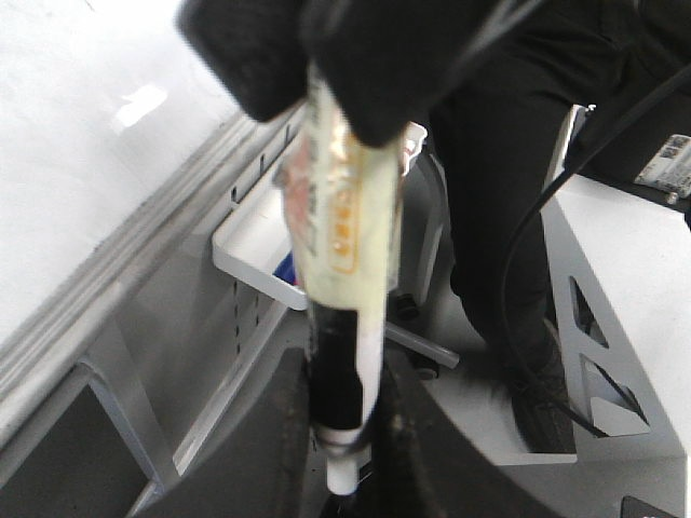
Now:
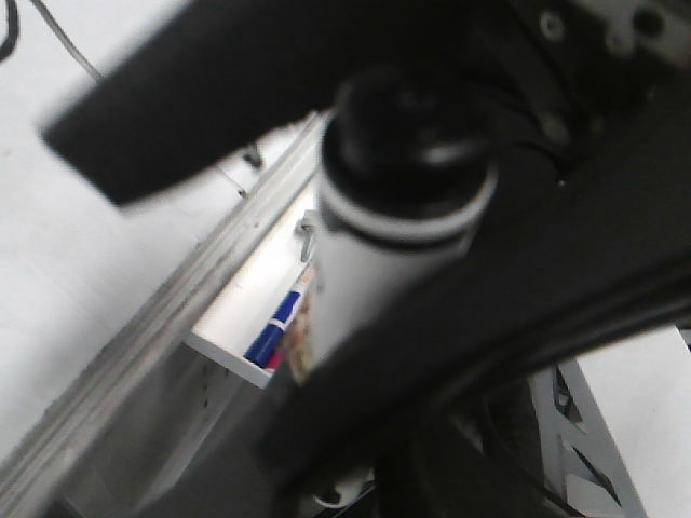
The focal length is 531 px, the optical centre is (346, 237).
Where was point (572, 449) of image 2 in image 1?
[596, 369]
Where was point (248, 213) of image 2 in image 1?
hidden
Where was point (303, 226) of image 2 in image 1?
hidden
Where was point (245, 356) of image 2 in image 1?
[274, 274]
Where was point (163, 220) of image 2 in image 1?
[189, 97]
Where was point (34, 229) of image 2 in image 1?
[76, 84]
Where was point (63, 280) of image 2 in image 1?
[103, 134]
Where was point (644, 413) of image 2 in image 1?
[664, 323]
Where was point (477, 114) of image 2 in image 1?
moved
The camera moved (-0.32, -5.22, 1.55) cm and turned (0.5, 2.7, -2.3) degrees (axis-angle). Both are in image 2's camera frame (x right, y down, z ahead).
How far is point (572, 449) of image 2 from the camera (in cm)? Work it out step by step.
Match in image 1: (596, 369)
Lens distortion: small
With the camera's turn undone = (596, 369) rotated by (-0.5, -2.7, 2.3) degrees = (561, 380)
Parallax in y = 380 - 449 = -69 px
Pixels from centre = 380 - 237 = 143 px
Depth = (focal length × move down - pixels from centre × move ahead) / parallax = (531 × (-5.22) - 143 × 1.55) / (-69) = (-2771.82 - 221.65) / (-69) = -2993.47 / (-69) = 43.4 cm
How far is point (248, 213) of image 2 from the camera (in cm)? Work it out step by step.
Match in image 1: hidden, so can't triangulate
Estimated depth ≈ 23.6 cm
